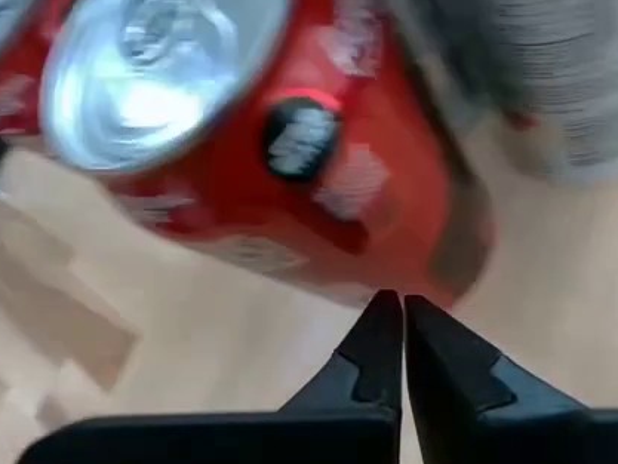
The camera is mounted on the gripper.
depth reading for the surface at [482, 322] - 15.6 centimeters
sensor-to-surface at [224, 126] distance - 8.3 centimeters
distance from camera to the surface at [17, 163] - 45.8 centimeters
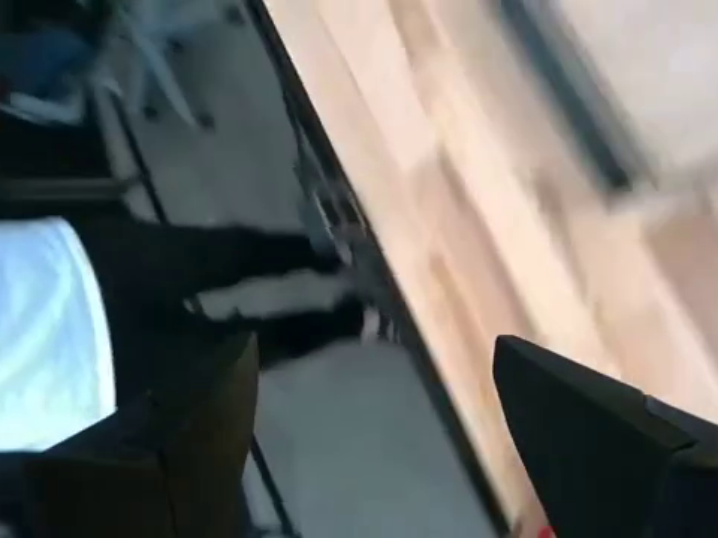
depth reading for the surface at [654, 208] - 30.5 centimeters
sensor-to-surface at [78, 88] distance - 150.2 centimeters
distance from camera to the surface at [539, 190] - 34.4 centimeters
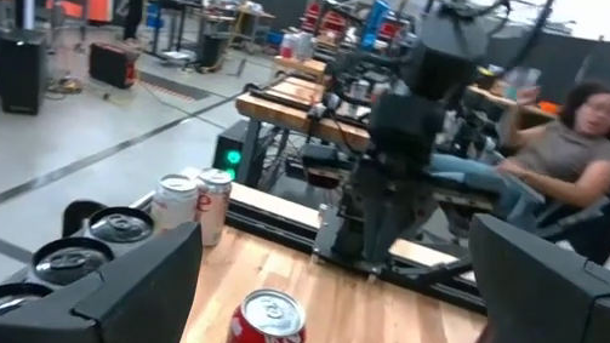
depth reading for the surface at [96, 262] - 28.1 centimeters
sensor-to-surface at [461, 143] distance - 178.3 centimeters
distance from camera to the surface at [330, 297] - 64.6 centimeters
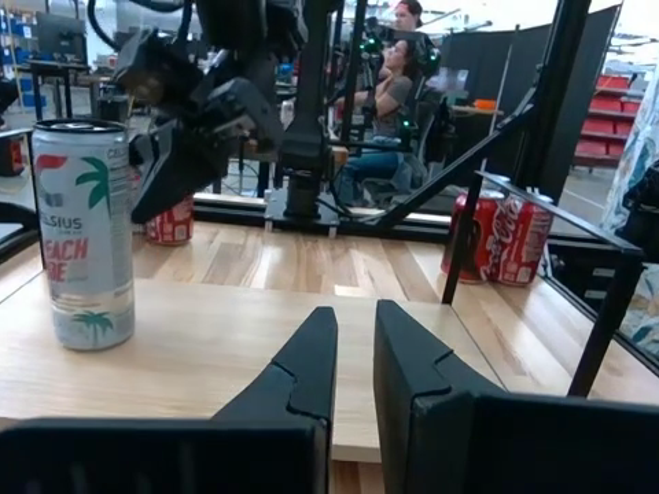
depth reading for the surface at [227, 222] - 76.8 centimeters
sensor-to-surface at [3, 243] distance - 53.5 centimeters
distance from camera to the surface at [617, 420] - 3.7 centimeters
